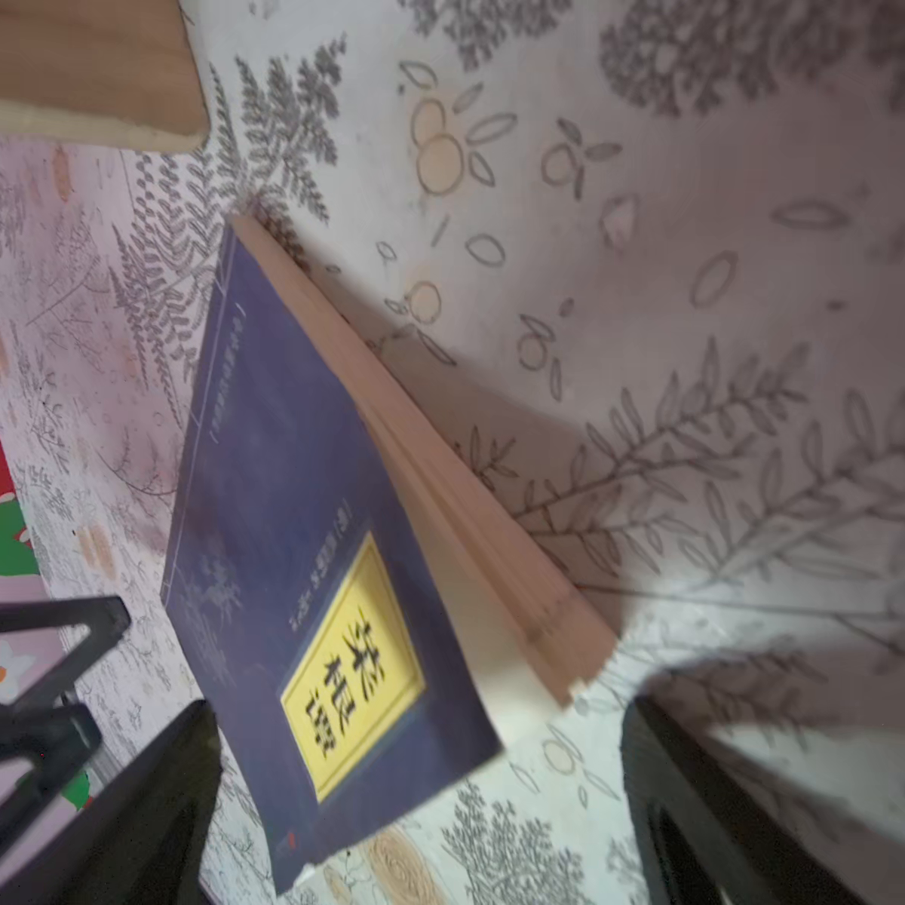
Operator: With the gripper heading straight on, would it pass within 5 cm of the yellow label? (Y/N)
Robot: Y
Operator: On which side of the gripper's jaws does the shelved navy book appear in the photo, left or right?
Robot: left
